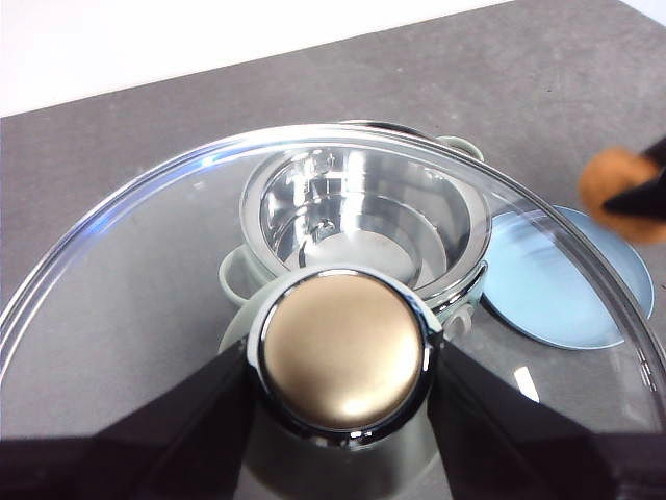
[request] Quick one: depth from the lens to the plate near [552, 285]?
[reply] About 21.6 in.
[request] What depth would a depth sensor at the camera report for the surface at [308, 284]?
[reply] Maybe 4.4 in.
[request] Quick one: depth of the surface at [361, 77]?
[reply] About 32.1 in from the camera.
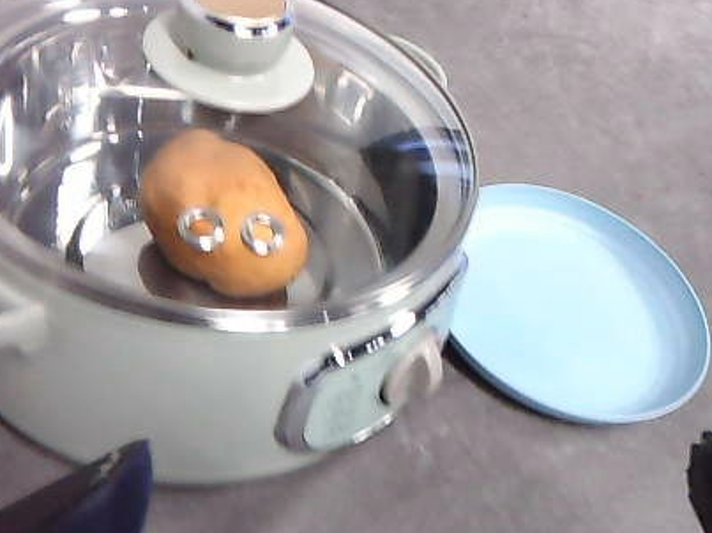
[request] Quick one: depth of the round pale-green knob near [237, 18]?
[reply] About 12.8 in.
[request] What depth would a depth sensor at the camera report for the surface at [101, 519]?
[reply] Maybe 4.5 in.
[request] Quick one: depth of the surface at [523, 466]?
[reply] About 17.4 in from the camera.
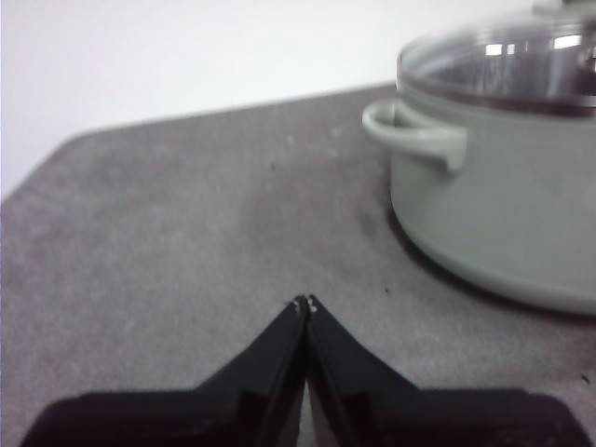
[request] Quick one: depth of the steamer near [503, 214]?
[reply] About 9.2 in.
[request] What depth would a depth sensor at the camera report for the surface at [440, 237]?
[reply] Maybe 11.0 in.
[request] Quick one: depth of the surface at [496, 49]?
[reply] About 13.5 in from the camera.
